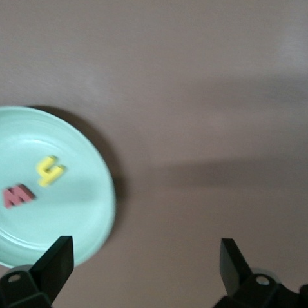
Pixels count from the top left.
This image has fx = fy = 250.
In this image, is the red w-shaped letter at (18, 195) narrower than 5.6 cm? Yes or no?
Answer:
Yes
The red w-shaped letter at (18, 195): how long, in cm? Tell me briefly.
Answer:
The estimate for the length of the red w-shaped letter at (18, 195) is 3.4 cm.
